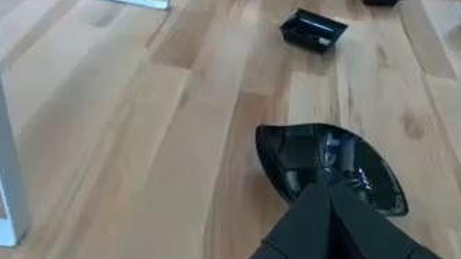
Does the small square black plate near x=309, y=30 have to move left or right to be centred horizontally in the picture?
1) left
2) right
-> 1) left
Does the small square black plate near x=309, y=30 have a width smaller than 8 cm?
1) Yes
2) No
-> 1) Yes
